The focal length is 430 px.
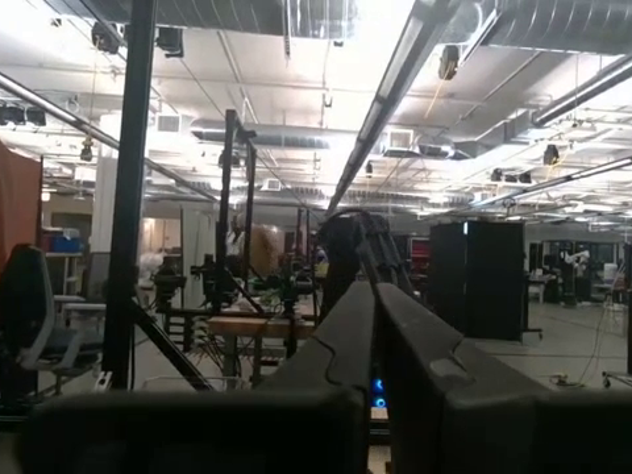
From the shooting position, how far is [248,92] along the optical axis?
13.676 ft

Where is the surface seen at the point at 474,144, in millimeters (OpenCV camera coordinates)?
(1922, -1122, 5041)

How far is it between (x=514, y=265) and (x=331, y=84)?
3548 mm

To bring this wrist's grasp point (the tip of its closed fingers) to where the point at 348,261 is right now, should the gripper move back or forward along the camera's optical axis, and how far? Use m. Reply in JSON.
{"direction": "forward", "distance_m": 0.525}

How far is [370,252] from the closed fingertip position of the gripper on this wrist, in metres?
0.448

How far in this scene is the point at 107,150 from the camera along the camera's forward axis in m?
4.515

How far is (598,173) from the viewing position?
204.07 inches

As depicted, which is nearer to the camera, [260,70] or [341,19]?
[341,19]

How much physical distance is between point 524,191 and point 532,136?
1.197 meters

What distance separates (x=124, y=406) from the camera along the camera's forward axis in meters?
0.036

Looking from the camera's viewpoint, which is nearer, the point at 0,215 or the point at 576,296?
the point at 0,215

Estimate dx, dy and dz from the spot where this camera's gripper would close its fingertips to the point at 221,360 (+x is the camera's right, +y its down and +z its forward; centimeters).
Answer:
(-49.0, 60.7, 207.9)

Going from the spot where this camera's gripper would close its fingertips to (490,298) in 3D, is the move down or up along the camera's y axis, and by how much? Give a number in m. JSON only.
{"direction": "down", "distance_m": 0.806}

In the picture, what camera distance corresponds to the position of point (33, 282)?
2.504 m

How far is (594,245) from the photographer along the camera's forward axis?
17.765 ft

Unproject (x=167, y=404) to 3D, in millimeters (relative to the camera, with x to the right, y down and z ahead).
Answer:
(-12, 14, 36)

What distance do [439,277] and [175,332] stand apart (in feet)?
15.117

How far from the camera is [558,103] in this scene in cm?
384.1

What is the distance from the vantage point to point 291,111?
4.470 meters

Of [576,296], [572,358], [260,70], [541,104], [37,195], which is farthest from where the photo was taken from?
[576,296]

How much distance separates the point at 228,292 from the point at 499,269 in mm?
4350

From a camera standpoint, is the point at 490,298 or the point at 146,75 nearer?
the point at 146,75

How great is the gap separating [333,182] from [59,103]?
2.947m

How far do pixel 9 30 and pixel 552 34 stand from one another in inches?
140.33

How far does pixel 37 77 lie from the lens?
3.638m

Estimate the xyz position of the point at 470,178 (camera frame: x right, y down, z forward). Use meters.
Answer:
(2.090, -0.790, 5.630)

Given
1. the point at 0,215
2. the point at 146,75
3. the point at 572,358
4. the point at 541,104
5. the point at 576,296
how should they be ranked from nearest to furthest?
1. the point at 146,75
2. the point at 0,215
3. the point at 541,104
4. the point at 572,358
5. the point at 576,296
